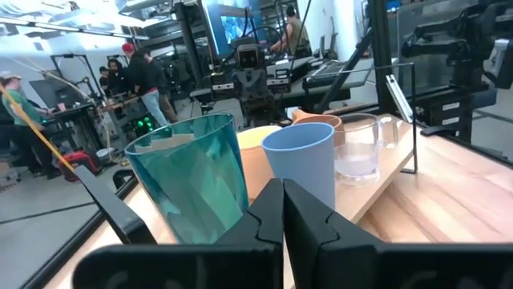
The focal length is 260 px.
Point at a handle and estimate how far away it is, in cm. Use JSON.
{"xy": [387, 120], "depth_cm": 35.2}
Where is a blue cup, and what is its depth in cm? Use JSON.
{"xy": [291, 139], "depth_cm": 32.4}
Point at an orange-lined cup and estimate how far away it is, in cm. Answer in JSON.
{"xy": [259, 173], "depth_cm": 35.7}
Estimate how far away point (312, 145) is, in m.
0.253
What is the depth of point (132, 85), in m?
4.099
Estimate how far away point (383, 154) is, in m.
0.423
